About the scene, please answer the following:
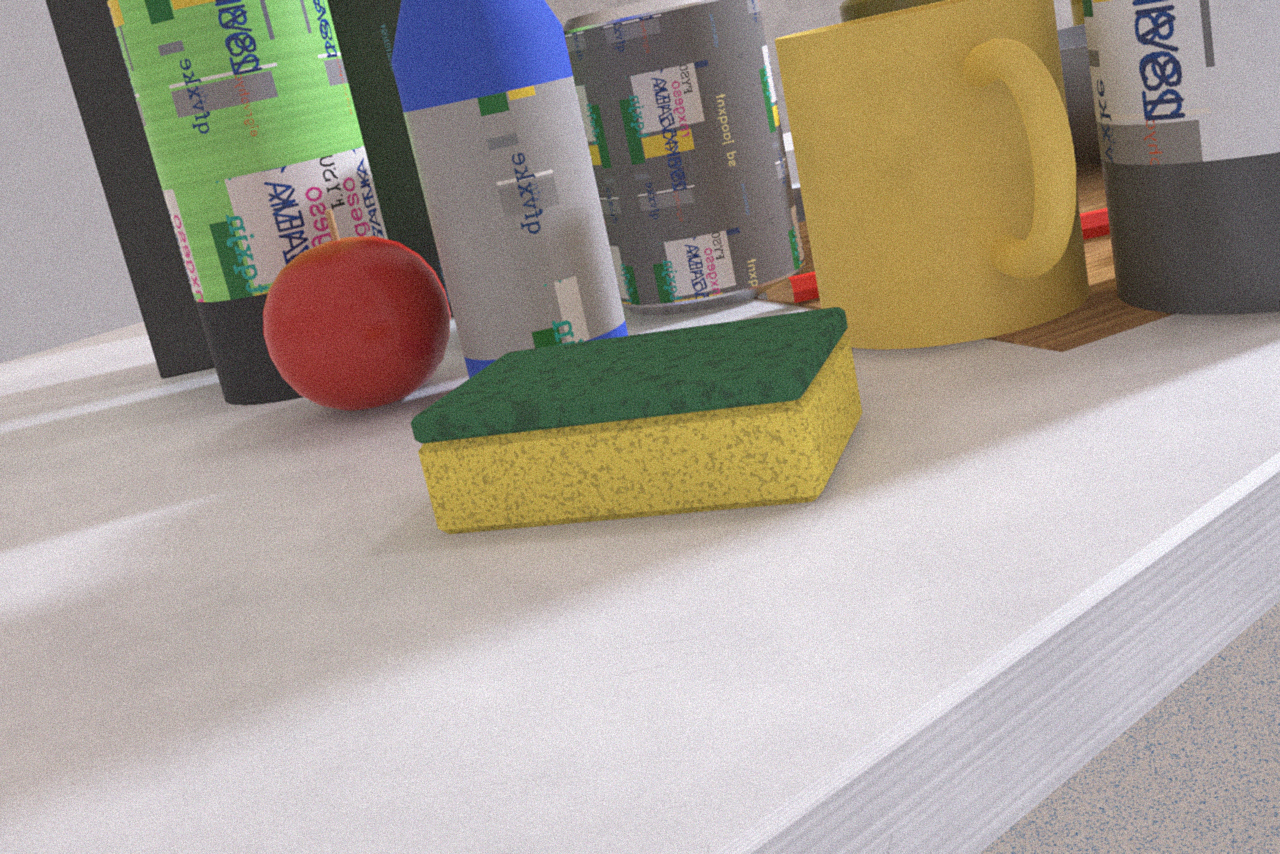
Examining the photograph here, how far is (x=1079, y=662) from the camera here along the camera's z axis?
0.739ft

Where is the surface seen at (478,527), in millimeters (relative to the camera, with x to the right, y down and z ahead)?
(-37, 23, 320)

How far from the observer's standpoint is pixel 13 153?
3511 millimetres

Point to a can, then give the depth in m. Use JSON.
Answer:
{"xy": [686, 151], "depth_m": 0.494}

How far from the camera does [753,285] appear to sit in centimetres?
51.0

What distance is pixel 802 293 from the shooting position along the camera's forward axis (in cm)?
48.5

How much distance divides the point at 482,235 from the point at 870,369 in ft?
0.402

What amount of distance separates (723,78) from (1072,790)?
1.482 metres

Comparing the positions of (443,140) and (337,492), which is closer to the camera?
(337,492)

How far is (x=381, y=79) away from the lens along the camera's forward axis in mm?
592

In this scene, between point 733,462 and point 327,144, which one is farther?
point 327,144

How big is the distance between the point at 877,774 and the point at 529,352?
191 mm

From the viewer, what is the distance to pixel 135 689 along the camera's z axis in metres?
0.272

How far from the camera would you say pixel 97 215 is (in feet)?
12.027

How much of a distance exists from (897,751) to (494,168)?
0.261 metres

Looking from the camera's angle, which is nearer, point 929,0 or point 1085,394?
point 1085,394

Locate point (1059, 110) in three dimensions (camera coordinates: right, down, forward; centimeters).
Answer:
(10.2, -7.7, 34.3)

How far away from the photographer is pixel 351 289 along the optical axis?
442 mm
